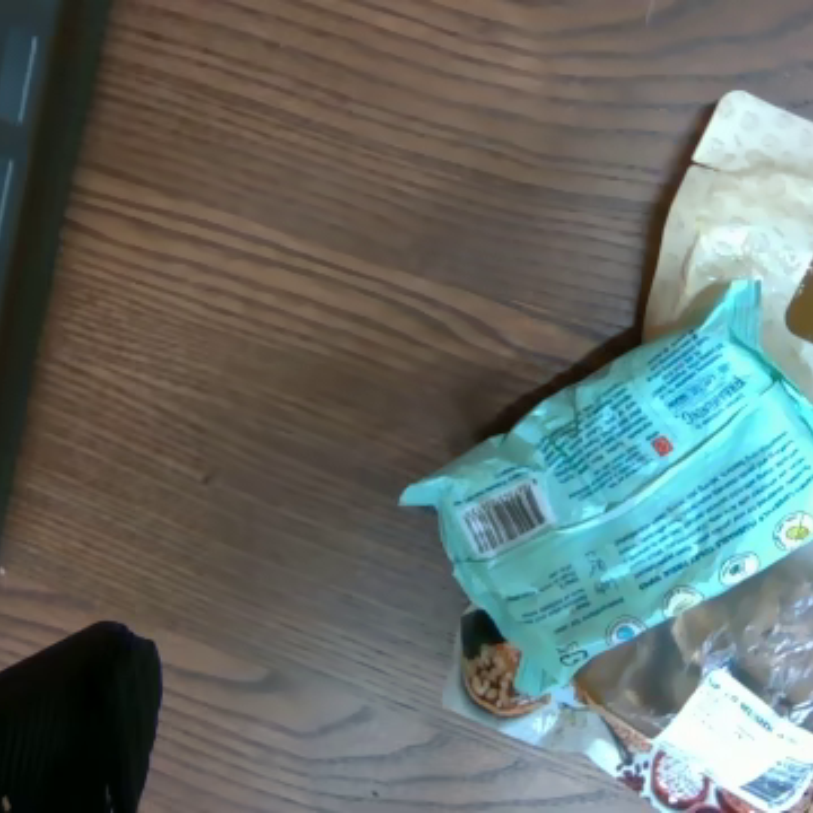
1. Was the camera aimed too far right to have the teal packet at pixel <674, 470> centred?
no
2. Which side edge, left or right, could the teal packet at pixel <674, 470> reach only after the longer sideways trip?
left
